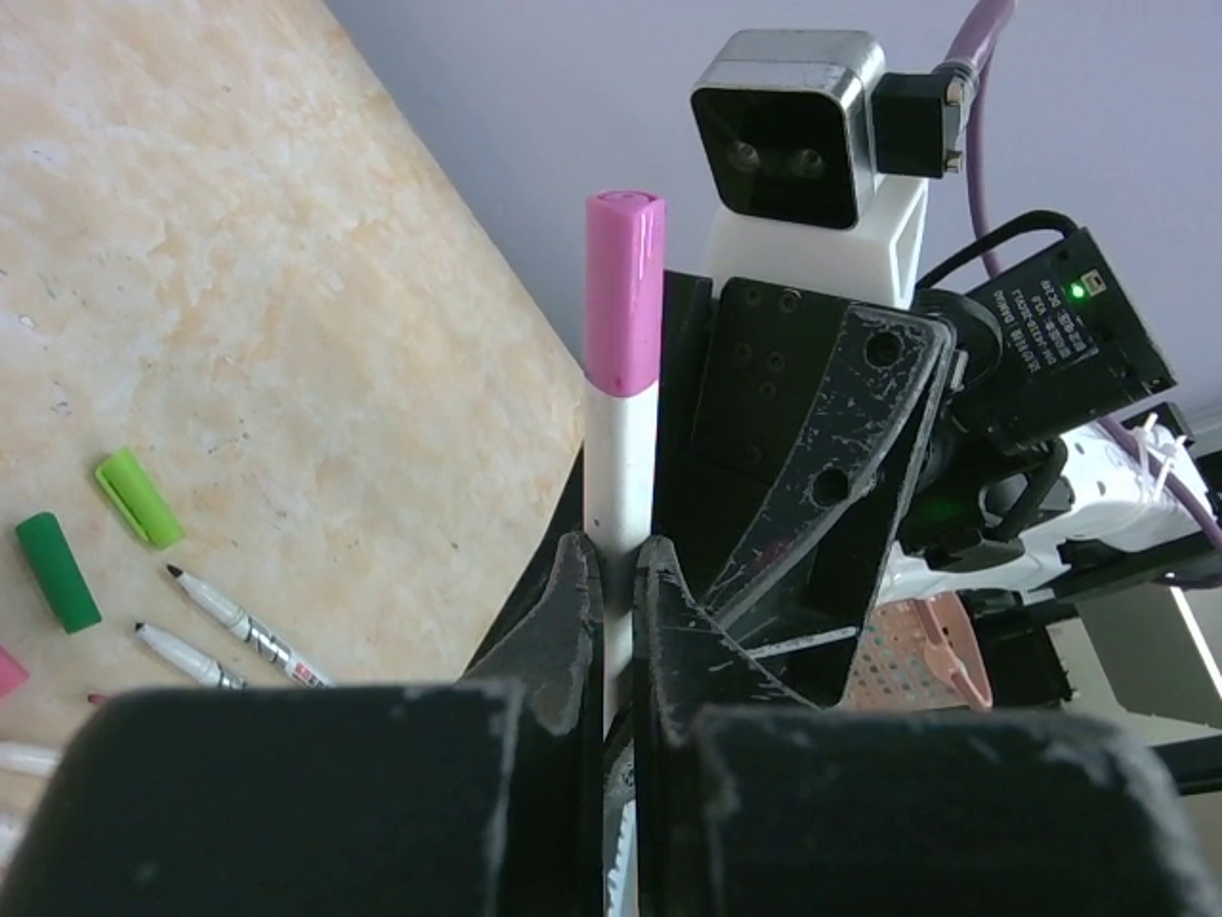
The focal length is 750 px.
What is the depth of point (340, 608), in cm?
36.2
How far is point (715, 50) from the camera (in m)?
0.571
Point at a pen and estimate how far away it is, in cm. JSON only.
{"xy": [239, 621], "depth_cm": 30.6}
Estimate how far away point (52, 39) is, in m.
0.338
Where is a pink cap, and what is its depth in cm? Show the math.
Pixel: (625, 220)
Edges: (623, 396), (626, 192)
Apparent span = sqrt((626 - 623)^2 + (396 - 192)^2) = 204 px
Physical span ≈ 3.1 cm
Distance from the camera = focal length * physical span / apparent span = 750 * 3.1 / 204 = 11.4 cm
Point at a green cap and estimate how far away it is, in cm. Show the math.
Pixel: (121, 476)
Edges: (109, 458), (168, 545)
Apparent span = sqrt((168 - 109)^2 + (545 - 458)^2) = 105 px
Physical span ≈ 4.0 cm
Distance from the camera = focal length * physical span / apparent span = 750 * 4.0 / 105 = 28.6 cm
